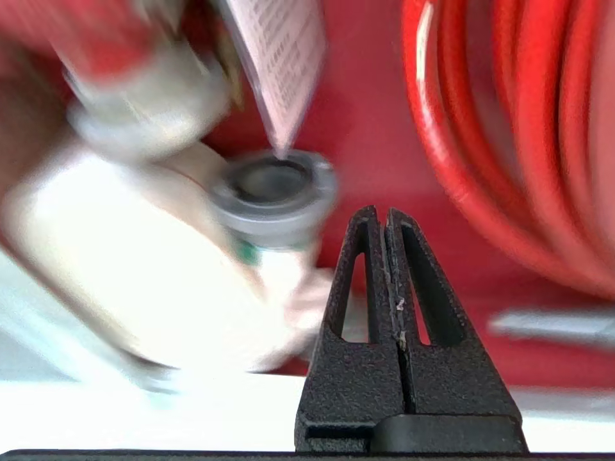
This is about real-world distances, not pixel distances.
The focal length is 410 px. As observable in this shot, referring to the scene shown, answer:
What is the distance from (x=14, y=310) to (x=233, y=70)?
0.883 ft

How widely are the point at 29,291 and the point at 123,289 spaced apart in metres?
0.072

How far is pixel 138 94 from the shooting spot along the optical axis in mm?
254

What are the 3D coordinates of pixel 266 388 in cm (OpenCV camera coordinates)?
(-4.2, 16.5, 43.6)

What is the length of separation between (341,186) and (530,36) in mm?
250

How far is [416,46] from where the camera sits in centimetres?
20.7

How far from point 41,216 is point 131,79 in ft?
0.466

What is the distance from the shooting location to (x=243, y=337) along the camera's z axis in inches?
17.09

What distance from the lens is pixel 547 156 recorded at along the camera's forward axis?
0.628 ft

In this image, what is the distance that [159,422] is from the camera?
1.497 ft

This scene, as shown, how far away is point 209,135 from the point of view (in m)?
0.383

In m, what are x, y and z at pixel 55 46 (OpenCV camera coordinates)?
(-0.133, -0.098, 0.232)

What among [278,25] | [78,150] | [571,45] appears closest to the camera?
[571,45]

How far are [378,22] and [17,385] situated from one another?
59.8cm

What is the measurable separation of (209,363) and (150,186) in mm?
242

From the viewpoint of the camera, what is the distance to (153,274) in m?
0.378

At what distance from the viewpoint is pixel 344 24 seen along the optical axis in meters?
0.298

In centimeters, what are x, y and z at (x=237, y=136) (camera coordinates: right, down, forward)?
(-6.2, -8.5, 38.4)

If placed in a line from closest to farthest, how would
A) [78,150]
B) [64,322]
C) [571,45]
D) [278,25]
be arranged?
[571,45], [278,25], [78,150], [64,322]

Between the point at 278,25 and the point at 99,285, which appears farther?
the point at 99,285

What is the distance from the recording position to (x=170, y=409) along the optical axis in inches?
18.24

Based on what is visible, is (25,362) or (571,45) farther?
(25,362)
